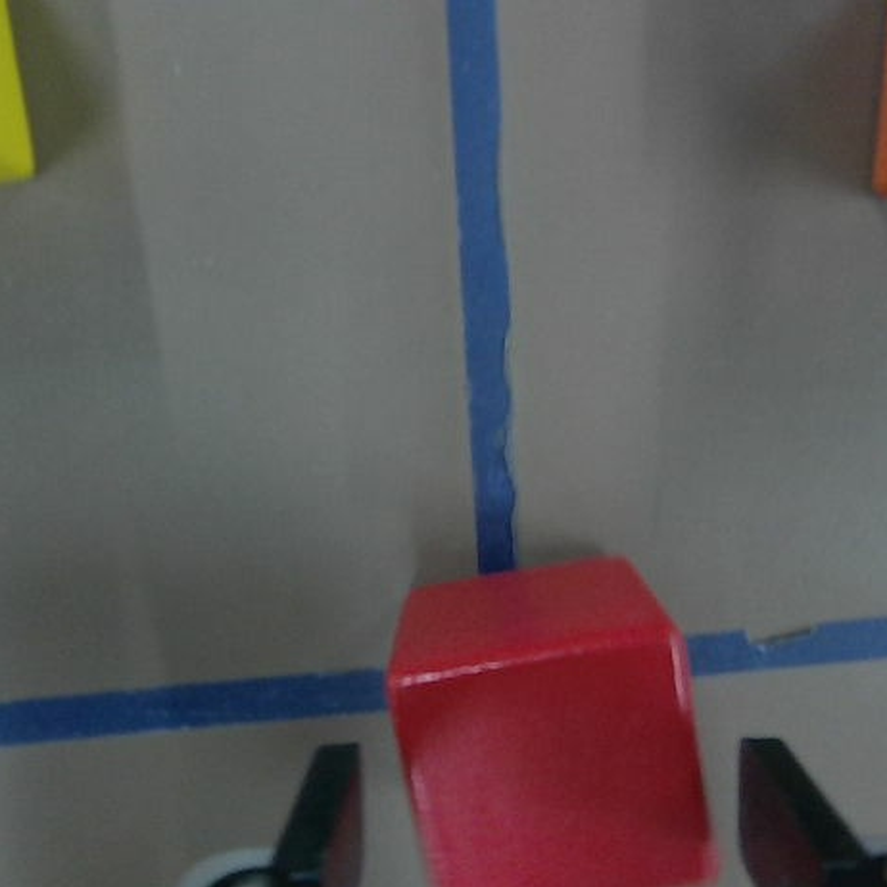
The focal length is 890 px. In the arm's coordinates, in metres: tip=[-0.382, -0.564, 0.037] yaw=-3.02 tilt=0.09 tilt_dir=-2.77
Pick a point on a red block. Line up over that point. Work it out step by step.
Red block: at (538, 682)
Spot straight below the gripper: (546, 783)
Error right in the image ≈ -0.003 m
Error up in the image ≈ 0.023 m
Image right, in the arm's axes = (cos(yaw), sin(yaw)) = (cos(-3.02), sin(-3.02)) = (-0.993, -0.121)
Image up, in the arm's axes = (-sin(yaw), cos(yaw)) = (0.121, -0.993)
Move = error right · image right + error up · image up = -0.003 · (-0.993, -0.121) + 0.023 · (0.121, -0.993) = (0.006, -0.022) m
Target = tip + move = (-0.382, -0.564) + (0.006, -0.022) = (-0.376, -0.586) m
Distance to move = √(0.006² + (-0.022)²) = 0.023 m
Lined up before the move (within 0.02 m)? 0.023 ≥ 0.02, so no
